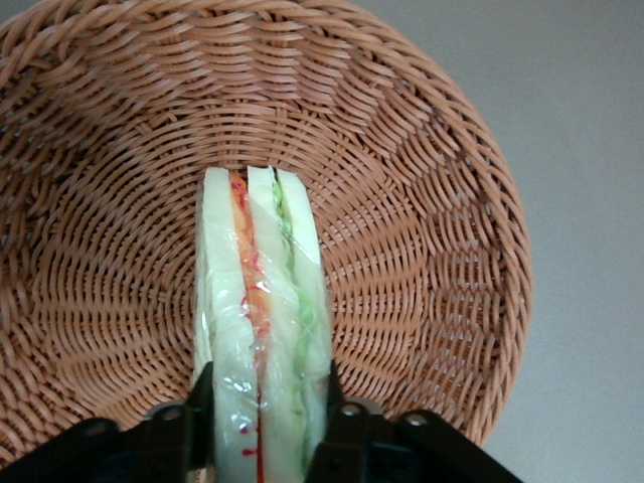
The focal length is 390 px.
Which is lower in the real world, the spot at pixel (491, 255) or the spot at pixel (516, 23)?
spot at pixel (516, 23)
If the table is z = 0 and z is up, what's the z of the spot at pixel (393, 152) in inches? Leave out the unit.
0.8
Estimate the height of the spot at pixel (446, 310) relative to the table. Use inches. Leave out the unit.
0.9
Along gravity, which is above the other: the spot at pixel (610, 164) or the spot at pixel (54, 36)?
spot at pixel (54, 36)
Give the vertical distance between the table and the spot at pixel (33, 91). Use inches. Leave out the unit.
1.7
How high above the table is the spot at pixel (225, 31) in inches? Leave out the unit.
1.7
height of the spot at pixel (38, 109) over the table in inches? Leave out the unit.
1.4
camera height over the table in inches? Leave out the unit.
8.9
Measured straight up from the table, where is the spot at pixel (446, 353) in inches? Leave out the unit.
1.0
